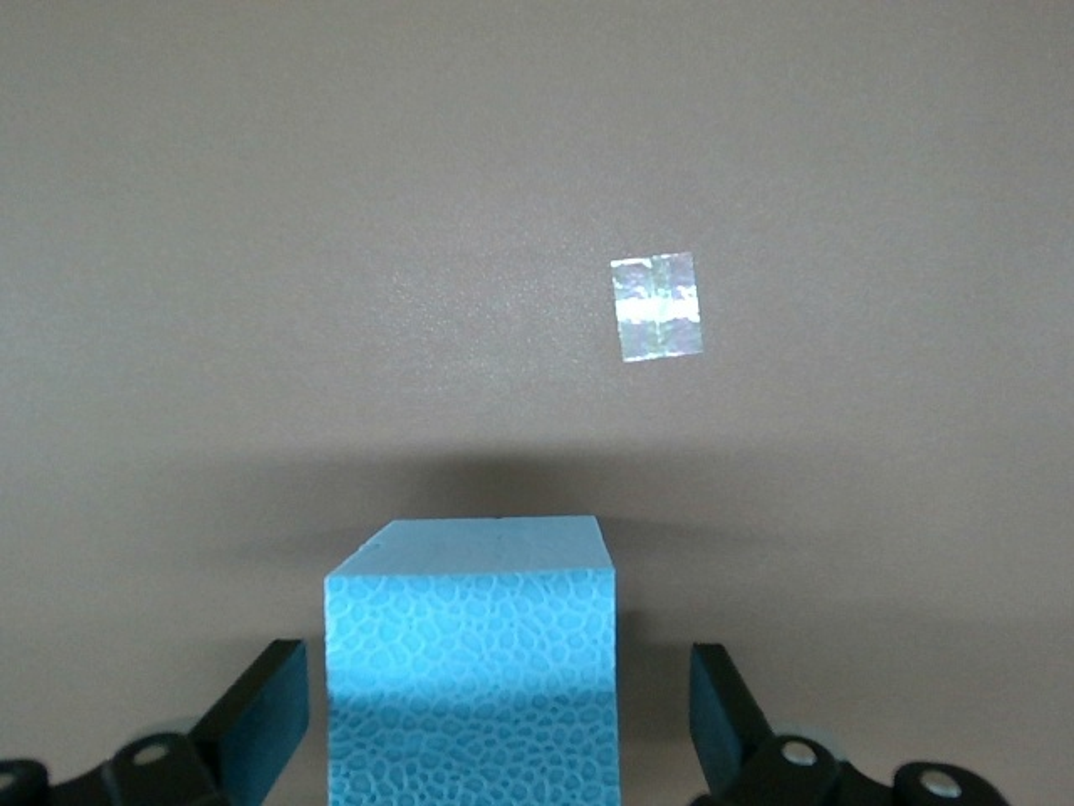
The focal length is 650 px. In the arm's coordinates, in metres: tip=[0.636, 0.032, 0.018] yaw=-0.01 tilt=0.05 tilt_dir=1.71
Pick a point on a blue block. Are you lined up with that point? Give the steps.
Blue block: at (472, 628)
Spot straight below the gripper: (501, 656)
Error right in the image ≈ -0.003 m
Error up in the image ≈ 0.020 m
Image right, in the arm's axes = (cos(yaw), sin(yaw)) = (cos(-0.01), sin(-0.01)) = (1.000, -0.010)
Image up, in the arm's axes = (-sin(yaw), cos(yaw)) = (0.010, 1.000)
Move = error right × image right + error up × image up = -0.003 × (1.000, -0.010) + 0.020 × (0.010, 1.000) = (-0.003, 0.020) m
New position = tip + move = (0.636, 0.032) + (-0.003, 0.020) = (0.633, 0.052) m
Distance to move = √((-0.003)² + 0.020²) = 0.02022 m
Lined up (within 0.02 m)? 0.02022 ≥ 0.02, so no
